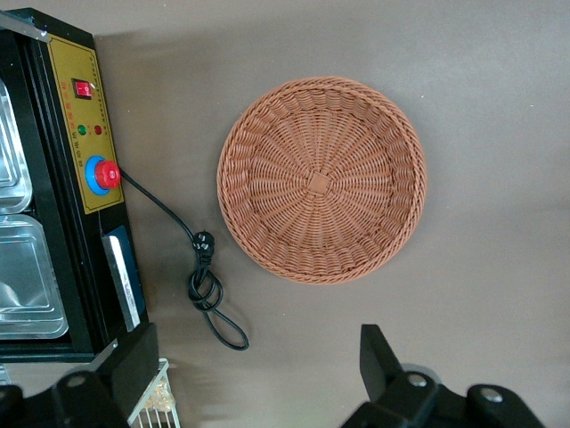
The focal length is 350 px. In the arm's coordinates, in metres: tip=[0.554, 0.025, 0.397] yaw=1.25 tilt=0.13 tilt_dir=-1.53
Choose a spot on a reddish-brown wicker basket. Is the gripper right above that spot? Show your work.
Reddish-brown wicker basket: at (321, 168)
Where the gripper would land: (307, 201)
Error right in the picture: about 0.022 m
Error up in the picture: about 0.050 m
Picture right, in the arm's axes = (cos(yaw), sin(yaw)) = (cos(1.25), sin(1.25)) = (0.315, 0.949)
Picture up, in the arm's axes = (-sin(yaw), cos(yaw)) = (-0.949, 0.315)
Move = error right * picture right + error up * picture up = 0.022 * (0.315, 0.949) + 0.050 * (-0.949, 0.315) = (-0.041, 0.037) m
Target = tip + move = (0.554, 0.025) + (-0.041, 0.037) = (0.513, 0.062) m
Distance to move = sqrt((-0.041)^2 + 0.037^2) = 0.055 m
Lined up (within 0.02 m)? 0.055 >= 0.02, so no
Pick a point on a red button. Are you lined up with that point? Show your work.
Red button: at (108, 174)
Where the gripper would land: (307, 201)
Error right in the picture: about -0.280 m
Error up in the picture: about 0.048 m
Picture right, in the arm's axes = (cos(yaw), sin(yaw)) = (cos(1.25), sin(1.25)) = (0.315, 0.949)
Picture up, in the arm's axes = (-sin(yaw), cos(yaw)) = (-0.949, 0.315)
Move = error right * picture right + error up * picture up = -0.280 * (0.315, 0.949) + 0.048 * (-0.949, 0.315) = (-0.134, -0.251) m
Target = tip + move = (0.554, 0.025) + (-0.134, -0.251) = (0.420, -0.226) m
Distance to move = sqrt((-0.134)^2 + (-0.251)^2) = 0.285 m
Lined up (within 0.02 m)? 0.285 >= 0.02, so no
